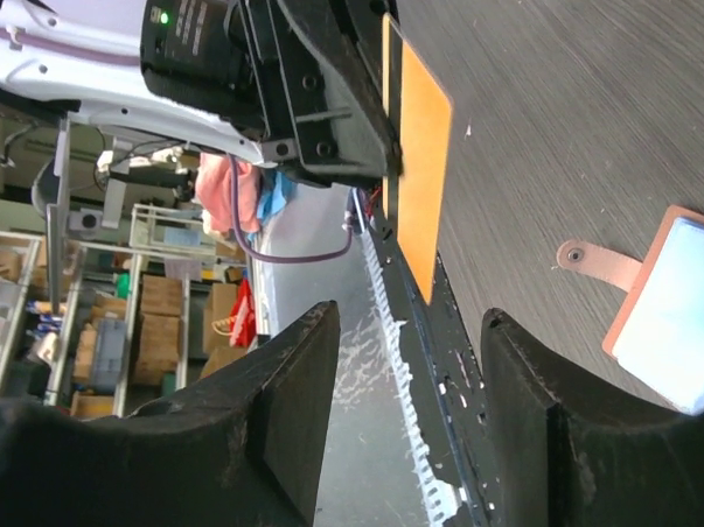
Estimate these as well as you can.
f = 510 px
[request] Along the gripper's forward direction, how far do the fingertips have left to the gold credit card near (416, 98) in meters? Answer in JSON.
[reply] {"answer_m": 0.064}
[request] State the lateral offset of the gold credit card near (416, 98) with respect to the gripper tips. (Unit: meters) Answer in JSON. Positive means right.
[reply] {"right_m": 0.002}
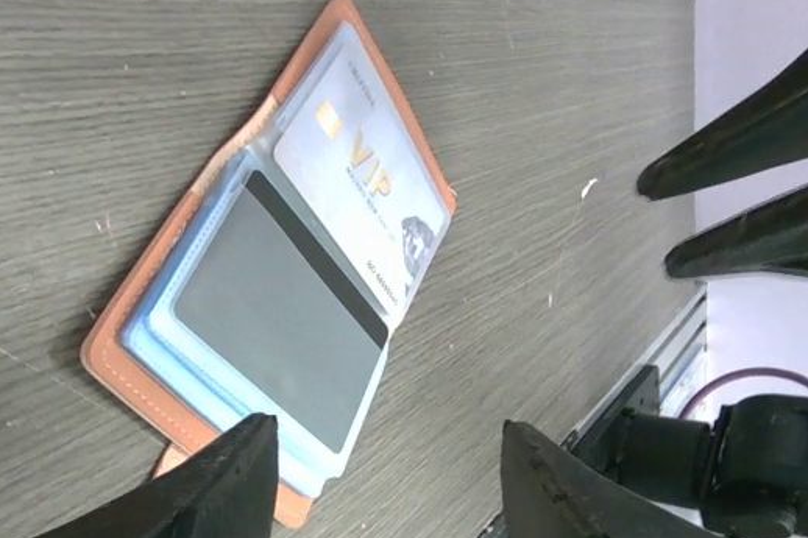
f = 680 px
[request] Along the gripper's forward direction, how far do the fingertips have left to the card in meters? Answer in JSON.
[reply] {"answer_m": 0.115}
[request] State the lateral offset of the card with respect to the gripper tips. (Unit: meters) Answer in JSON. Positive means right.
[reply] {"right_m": -0.014}
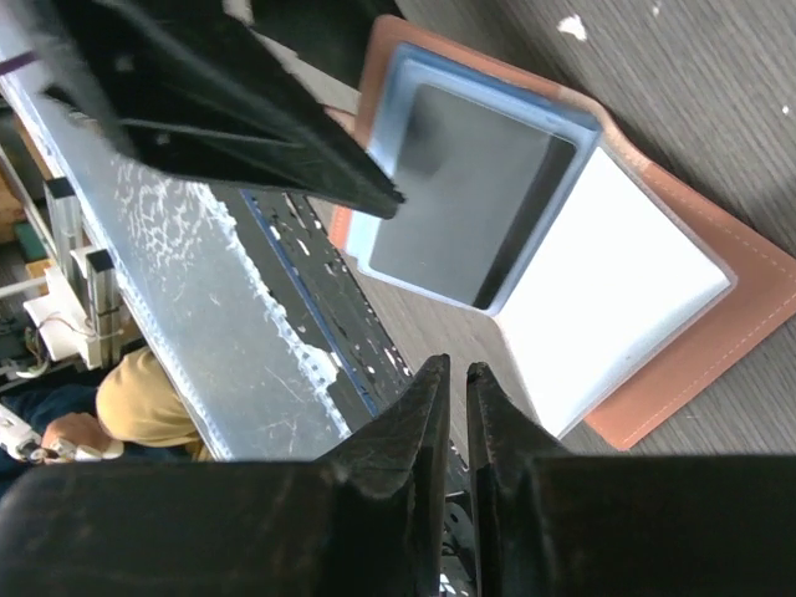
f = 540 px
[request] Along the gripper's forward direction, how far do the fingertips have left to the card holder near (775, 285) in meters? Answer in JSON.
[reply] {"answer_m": 0.019}
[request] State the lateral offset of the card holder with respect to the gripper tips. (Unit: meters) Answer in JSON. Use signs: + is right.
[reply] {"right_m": 0.090}
